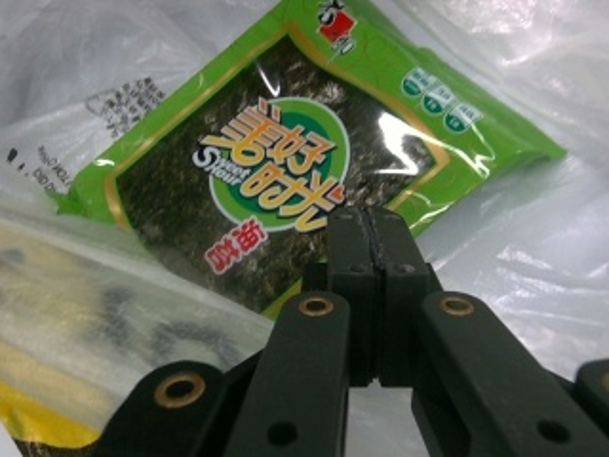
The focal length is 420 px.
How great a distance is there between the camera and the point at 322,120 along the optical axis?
144 mm

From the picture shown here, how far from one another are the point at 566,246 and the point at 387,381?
8.2cm

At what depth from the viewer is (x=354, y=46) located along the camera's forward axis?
0.146m

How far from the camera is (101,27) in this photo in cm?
20.6

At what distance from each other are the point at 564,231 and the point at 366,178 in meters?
0.065

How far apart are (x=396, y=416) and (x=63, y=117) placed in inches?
7.38

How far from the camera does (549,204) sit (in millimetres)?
128

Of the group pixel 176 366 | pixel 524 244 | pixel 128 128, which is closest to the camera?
pixel 176 366

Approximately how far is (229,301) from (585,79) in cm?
14.4

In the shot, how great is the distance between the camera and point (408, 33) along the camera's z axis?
0.164m

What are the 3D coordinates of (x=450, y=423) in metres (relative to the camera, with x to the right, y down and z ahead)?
(0.023, 0.031, 0.064)

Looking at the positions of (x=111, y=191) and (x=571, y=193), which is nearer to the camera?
(x=571, y=193)

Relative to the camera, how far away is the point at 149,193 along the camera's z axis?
15.6 centimetres

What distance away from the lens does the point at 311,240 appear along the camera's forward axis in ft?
0.430

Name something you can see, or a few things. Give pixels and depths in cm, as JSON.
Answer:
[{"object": "green packet", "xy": [261, 181], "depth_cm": 14.4}]

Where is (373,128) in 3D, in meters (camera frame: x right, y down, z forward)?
(0.023, -0.033, 0.136)

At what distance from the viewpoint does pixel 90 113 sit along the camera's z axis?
0.625ft

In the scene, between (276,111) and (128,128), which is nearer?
(276,111)
